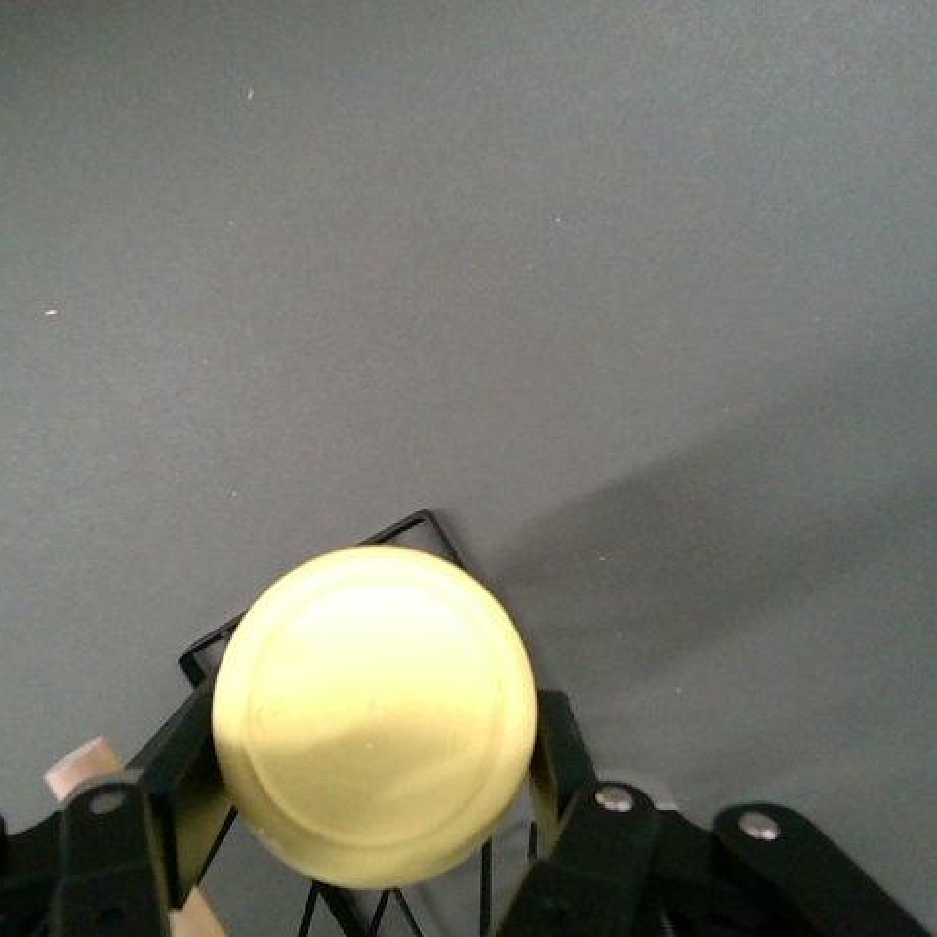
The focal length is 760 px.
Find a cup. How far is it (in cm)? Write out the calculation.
Position in the image: (373, 711)
Opposite edges: (322, 557), (429, 878)
Apparent span = sqrt((429 - 322)^2 + (878 - 557)^2) = 338 px
True span ≈ 6.2 cm
Depth = focal length * true span / apparent span = 760 * 6.2 / 338 = 13.9 cm
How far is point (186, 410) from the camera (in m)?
0.331
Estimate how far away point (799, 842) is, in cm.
9.9
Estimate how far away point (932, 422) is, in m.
0.301
